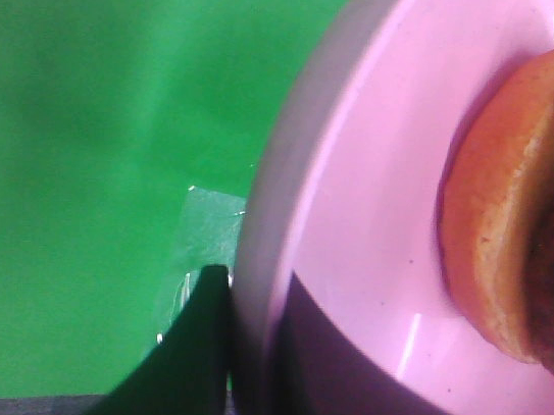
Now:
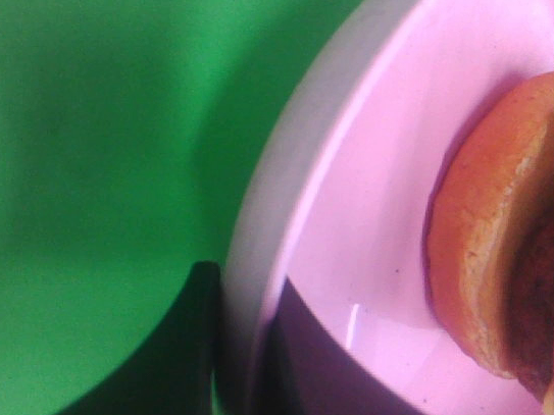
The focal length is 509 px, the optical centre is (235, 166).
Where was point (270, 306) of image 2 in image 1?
moved
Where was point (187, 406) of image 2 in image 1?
on the gripper
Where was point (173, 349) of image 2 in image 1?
on the gripper
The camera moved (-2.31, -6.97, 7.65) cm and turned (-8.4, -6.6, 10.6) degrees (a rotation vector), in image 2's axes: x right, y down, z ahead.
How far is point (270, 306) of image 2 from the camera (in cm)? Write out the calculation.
In image 1: it moved, so can't triangulate
Depth ≈ 8.5 cm
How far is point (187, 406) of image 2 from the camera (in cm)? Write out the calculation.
In image 1: it moves with the camera, so can't triangulate
Depth ≈ 6.5 cm
